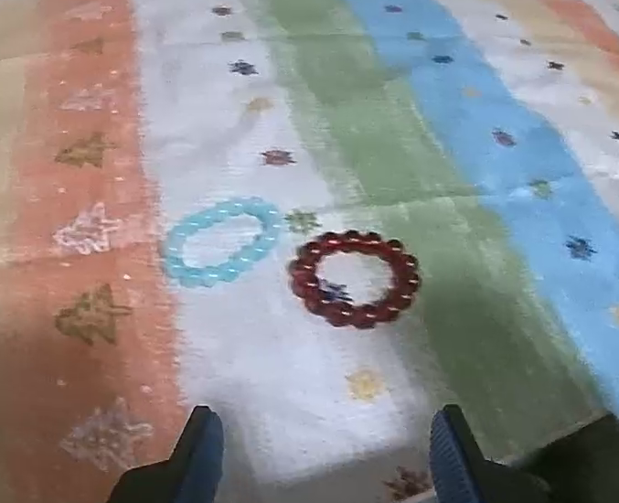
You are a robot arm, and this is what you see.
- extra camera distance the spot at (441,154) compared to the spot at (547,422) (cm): 13.6
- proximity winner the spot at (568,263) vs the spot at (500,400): spot at (500,400)
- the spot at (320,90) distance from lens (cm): 44.9
